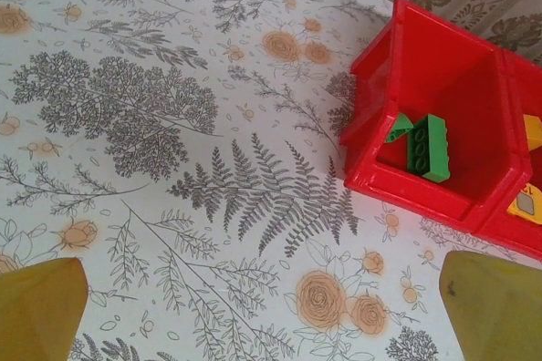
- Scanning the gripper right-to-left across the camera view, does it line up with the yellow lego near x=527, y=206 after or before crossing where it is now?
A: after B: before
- B: before
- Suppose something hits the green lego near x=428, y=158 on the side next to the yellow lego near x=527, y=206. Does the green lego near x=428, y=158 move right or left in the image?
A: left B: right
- A: left
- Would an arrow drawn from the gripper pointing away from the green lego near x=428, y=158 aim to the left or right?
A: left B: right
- A: left
